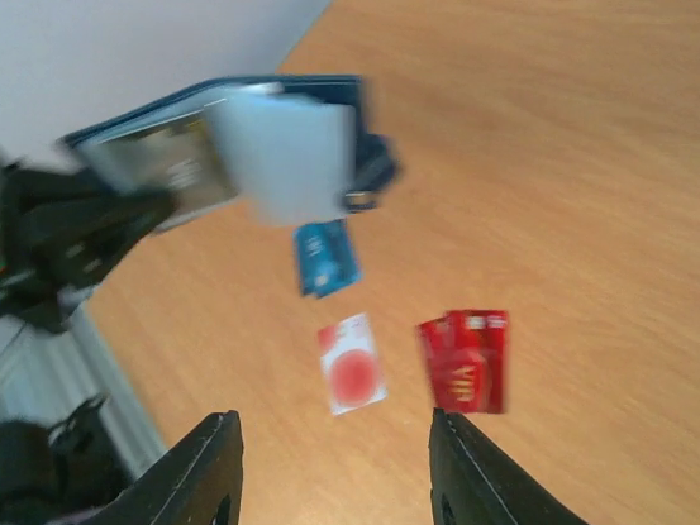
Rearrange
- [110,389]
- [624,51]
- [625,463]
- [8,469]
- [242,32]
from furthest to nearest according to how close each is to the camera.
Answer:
[242,32]
[110,389]
[624,51]
[8,469]
[625,463]

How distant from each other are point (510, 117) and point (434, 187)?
0.101 meters

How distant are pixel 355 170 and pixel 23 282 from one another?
7.19 inches

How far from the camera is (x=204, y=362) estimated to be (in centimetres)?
54.4

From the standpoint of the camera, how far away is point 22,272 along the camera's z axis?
0.799 feet

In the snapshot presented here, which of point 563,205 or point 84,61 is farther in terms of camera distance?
point 84,61

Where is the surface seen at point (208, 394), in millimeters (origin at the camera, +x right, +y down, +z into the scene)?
(-151, 140, 525)

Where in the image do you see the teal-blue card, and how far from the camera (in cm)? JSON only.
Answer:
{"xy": [327, 257], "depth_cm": 52.6}

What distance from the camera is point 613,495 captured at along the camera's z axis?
343mm

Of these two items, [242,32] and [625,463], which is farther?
[242,32]

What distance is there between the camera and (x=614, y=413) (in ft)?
1.185

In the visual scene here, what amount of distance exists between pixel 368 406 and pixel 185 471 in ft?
1.280

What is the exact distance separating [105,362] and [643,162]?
0.621 metres

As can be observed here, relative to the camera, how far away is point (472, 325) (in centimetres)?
43.0

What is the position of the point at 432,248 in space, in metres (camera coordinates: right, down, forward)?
(0.078, -0.013, 0.476)

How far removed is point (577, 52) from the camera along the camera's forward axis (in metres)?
0.488

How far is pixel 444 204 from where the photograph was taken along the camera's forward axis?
19.24 inches

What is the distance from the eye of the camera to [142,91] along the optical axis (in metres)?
0.655
